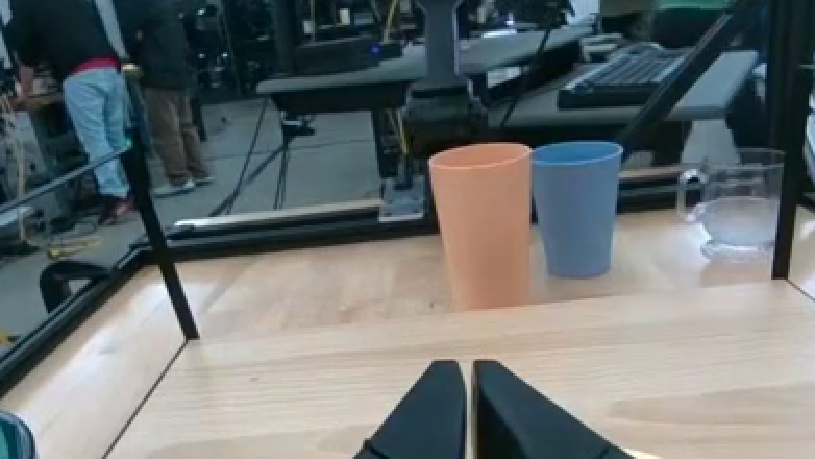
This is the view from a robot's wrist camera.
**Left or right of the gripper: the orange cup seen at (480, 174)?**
right

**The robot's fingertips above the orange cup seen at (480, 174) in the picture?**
no

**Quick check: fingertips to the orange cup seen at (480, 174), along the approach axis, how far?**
around 38.5 cm

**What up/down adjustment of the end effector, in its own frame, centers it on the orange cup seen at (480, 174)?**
4.0 cm down

